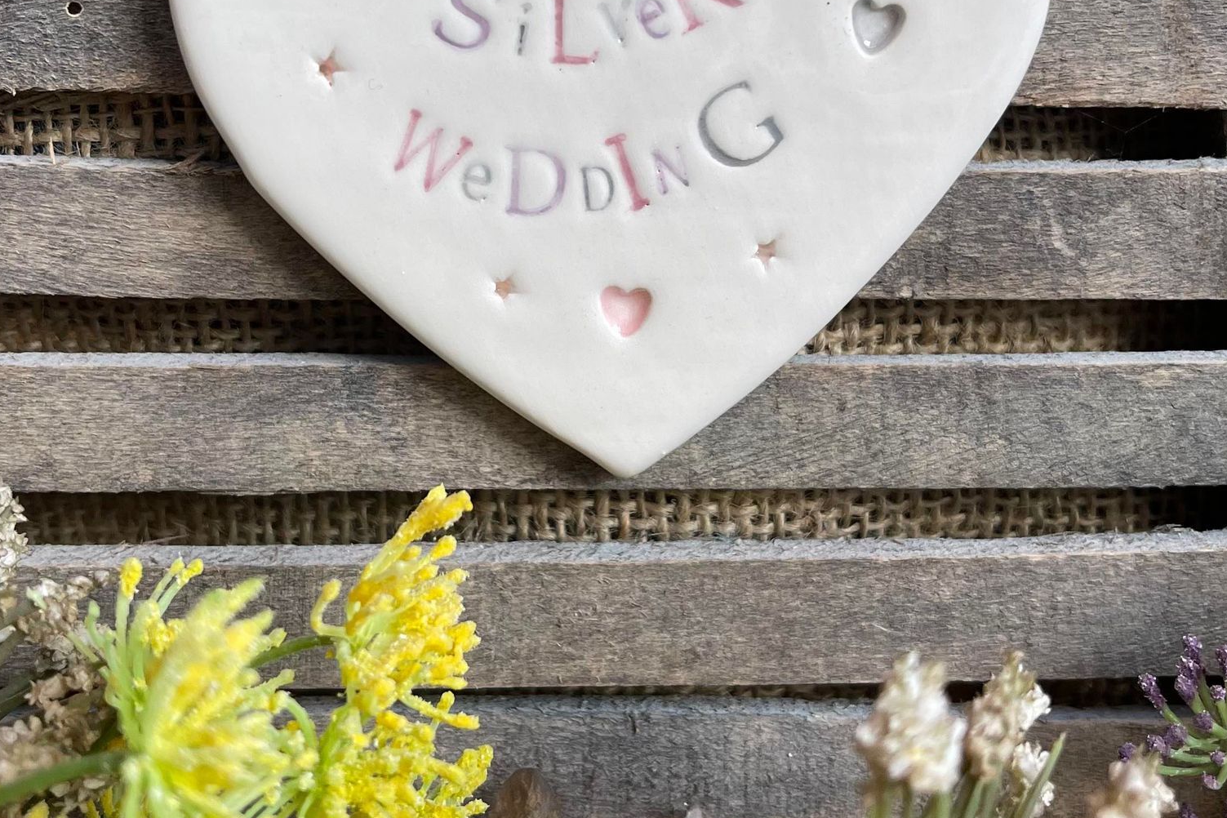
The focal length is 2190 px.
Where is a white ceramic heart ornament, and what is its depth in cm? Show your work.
Pixel: (623, 56)
Endpoints: (188, 56), (1038, 29)
Span in pixels = sqrt((1038 - 188)**2 + (56 - 29)**2) = 850 px
True span ~ 9.3 cm
Distance from the camera = focal length * true span / span in pixels = 2190 * 9.3 / 850 = 24.0 cm
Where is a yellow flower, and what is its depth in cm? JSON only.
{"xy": [396, 758], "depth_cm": 21.0}
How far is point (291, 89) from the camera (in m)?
0.241
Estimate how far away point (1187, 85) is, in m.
0.250
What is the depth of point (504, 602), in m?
0.248
